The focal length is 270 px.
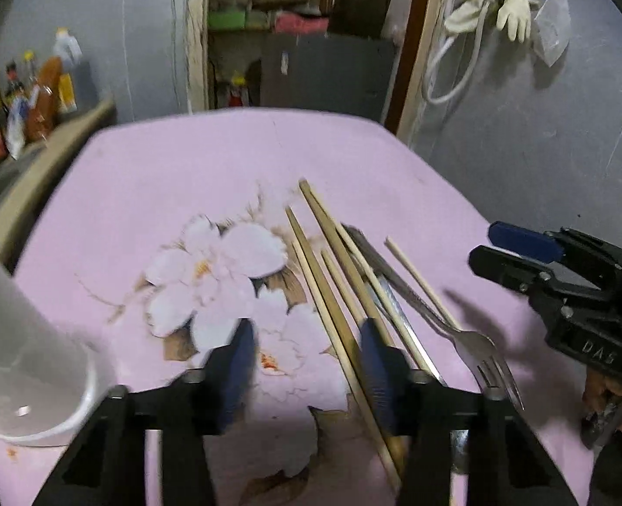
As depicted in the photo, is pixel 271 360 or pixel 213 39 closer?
pixel 271 360

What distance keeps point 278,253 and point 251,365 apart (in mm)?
85

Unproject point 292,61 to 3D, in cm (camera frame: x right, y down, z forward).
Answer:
(-7.1, -78.2, 88.8)

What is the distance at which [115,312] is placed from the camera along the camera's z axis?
13.3 cm

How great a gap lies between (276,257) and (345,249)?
0.165ft

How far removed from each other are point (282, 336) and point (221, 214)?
10.9 cm

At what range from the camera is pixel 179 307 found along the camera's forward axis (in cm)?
14.2

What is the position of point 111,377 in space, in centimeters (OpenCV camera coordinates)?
(-11.0, 6.9, 10.5)

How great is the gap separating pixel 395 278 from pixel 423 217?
8.6 cm

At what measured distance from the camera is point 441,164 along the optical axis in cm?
89.0

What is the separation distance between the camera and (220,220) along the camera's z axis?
194 mm

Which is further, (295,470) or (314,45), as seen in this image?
(314,45)

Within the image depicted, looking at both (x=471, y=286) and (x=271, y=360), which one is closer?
(x=271, y=360)

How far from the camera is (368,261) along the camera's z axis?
0.610 feet

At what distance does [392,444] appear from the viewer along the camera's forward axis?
0.105 metres

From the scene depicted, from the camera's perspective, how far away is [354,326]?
6.02 inches

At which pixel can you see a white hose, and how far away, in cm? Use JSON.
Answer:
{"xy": [471, 69], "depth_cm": 57.3}

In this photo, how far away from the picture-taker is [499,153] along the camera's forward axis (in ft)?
2.071
